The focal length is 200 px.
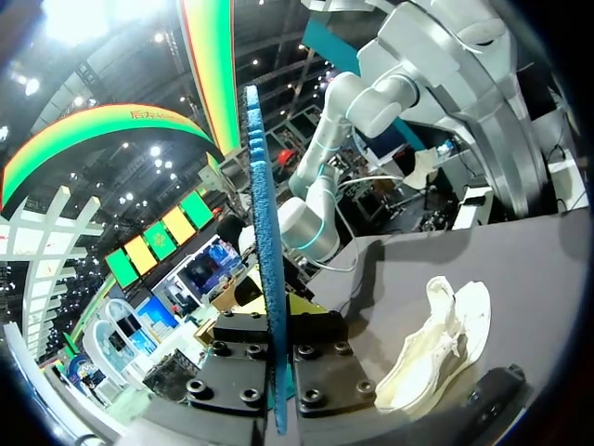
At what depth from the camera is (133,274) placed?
4858 mm

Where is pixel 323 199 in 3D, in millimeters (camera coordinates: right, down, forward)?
(91, -65, 546)

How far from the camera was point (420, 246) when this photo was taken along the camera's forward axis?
538 millimetres

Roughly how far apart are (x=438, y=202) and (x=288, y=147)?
2.093 metres

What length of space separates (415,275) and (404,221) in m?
2.265

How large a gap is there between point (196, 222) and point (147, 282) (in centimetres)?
275.0

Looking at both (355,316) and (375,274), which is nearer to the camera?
(355,316)

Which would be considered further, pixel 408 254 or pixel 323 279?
pixel 323 279

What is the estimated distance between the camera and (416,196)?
2.622 meters

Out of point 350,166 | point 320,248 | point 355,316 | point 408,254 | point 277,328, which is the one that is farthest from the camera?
point 350,166

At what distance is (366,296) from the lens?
1.842 feet

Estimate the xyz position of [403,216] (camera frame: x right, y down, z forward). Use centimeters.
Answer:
(162.5, -9.4, 251.5)

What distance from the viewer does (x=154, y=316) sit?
462.3 centimetres

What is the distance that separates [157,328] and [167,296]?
118.6 cm

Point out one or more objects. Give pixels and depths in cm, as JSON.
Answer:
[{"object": "shoe", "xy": [436, 345], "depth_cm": 21.2}, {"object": "insole", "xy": [267, 214], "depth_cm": 7.4}]

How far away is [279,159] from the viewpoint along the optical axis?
8.230ft

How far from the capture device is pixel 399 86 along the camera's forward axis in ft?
1.333

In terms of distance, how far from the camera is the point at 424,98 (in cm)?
43.2
